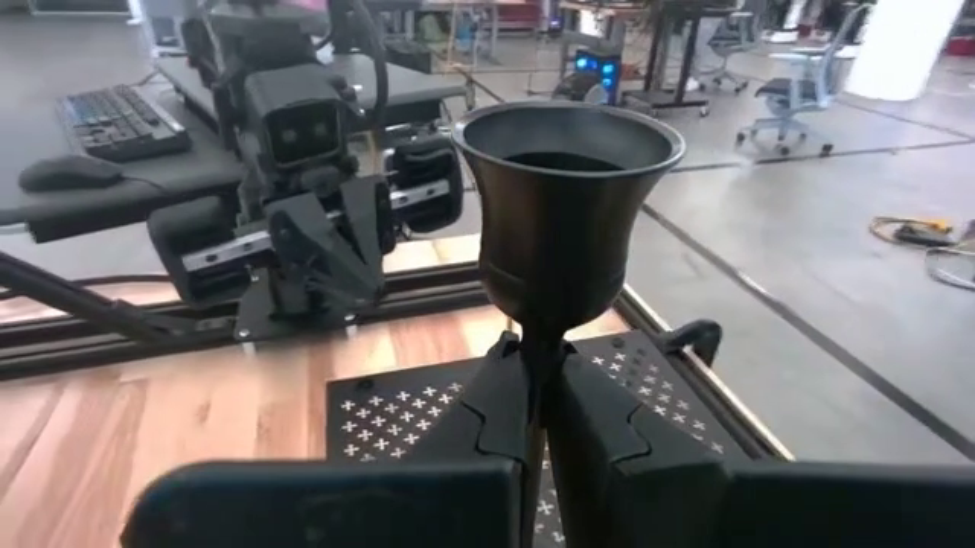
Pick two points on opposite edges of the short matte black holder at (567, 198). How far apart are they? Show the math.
Physical size ≈ 4.4 cm
Edge pixels: (494, 302), (587, 104)
Size in pixels = √((587 - 494)² + (302 - 104)²) = 219 px
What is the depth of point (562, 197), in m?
0.077
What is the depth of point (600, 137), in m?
0.099
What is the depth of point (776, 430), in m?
1.511
